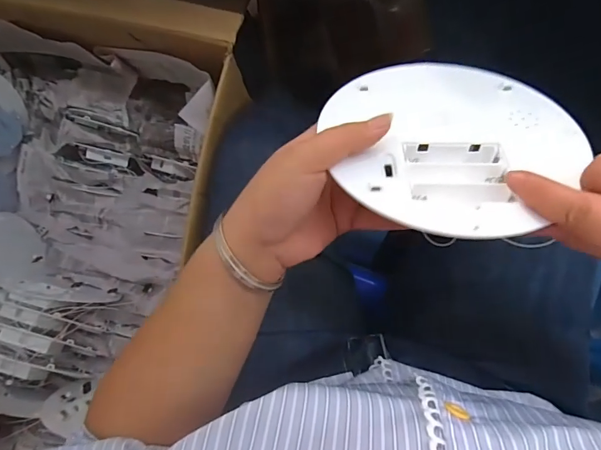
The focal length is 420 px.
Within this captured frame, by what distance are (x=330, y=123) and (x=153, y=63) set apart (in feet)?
1.173

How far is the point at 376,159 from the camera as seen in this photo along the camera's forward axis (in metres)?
0.241

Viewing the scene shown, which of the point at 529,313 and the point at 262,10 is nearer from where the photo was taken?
the point at 529,313

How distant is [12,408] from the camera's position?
0.461m

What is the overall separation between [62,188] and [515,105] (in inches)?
23.17

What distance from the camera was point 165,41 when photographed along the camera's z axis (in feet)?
1.507

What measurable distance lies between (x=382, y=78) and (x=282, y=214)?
129mm

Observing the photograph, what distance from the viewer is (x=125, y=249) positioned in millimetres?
607

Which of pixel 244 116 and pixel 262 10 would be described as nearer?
pixel 244 116

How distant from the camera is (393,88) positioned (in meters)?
0.285

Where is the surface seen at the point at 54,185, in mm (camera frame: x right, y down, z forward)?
(-359, -58, 603)

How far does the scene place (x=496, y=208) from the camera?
0.217m

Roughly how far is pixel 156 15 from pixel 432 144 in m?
0.348

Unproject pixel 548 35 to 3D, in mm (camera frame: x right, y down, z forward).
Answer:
(559, -428, 965)

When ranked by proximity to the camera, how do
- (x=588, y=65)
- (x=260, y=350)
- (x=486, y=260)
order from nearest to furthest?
(x=260, y=350)
(x=486, y=260)
(x=588, y=65)

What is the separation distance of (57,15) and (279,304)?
1.288ft

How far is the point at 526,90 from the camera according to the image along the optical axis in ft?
0.914

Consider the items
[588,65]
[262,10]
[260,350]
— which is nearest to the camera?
[260,350]

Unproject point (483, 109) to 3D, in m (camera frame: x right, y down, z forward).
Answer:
(0.116, -0.074, 0.270)

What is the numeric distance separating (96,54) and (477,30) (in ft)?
2.777

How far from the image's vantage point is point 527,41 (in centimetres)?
98.5

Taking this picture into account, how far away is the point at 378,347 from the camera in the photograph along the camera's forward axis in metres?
0.378

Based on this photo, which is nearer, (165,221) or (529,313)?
(529,313)
